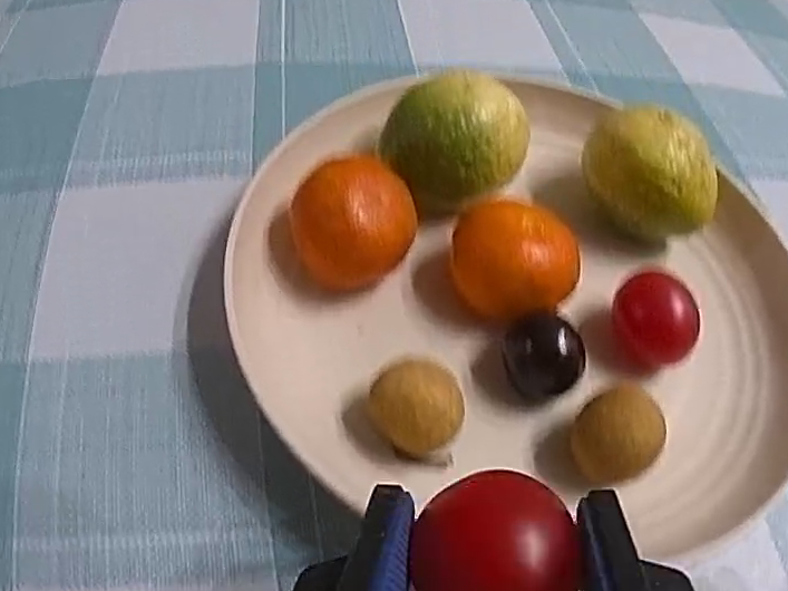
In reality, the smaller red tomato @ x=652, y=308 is 0.032 metres wide.
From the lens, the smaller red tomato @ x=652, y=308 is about 0.238 metres away.
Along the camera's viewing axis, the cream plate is 0.253 metres out.
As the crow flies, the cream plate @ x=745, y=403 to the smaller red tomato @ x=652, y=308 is 0.057 metres.
